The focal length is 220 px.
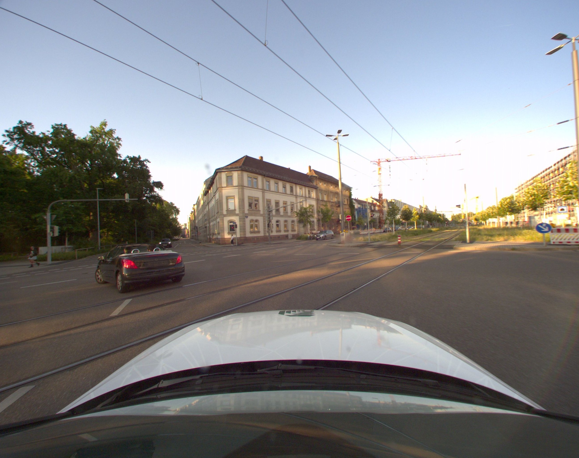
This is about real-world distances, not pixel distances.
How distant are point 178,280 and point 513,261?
1196 centimetres

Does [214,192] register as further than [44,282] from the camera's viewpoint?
Yes

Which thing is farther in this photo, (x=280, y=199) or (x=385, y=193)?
(x=385, y=193)

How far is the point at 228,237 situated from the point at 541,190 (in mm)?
39665

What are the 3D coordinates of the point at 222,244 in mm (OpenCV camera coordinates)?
(-11570, 2709, 35394)

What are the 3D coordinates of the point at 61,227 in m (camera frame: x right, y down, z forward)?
(-23.61, -0.03, 22.08)

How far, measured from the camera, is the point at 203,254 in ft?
65.0

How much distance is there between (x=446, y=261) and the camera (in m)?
8.75

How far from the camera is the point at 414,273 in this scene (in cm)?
676

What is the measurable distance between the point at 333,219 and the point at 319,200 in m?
8.24

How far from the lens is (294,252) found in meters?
15.9

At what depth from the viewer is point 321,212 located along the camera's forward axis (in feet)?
163

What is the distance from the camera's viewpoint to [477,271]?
22.2 ft

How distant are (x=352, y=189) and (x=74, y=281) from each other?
69161 millimetres

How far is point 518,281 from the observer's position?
5.47 m

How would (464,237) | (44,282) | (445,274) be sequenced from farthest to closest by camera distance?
(464,237) → (44,282) → (445,274)

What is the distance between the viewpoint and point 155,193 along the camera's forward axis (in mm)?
36055

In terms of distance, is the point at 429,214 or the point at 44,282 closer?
the point at 44,282

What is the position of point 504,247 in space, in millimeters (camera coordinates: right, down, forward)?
(11393, 1057, 11678)

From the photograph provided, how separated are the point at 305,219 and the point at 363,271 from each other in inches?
1395

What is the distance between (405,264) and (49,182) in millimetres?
35777

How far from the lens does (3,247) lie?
42.8 meters

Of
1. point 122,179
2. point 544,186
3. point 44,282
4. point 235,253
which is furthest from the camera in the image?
point 122,179
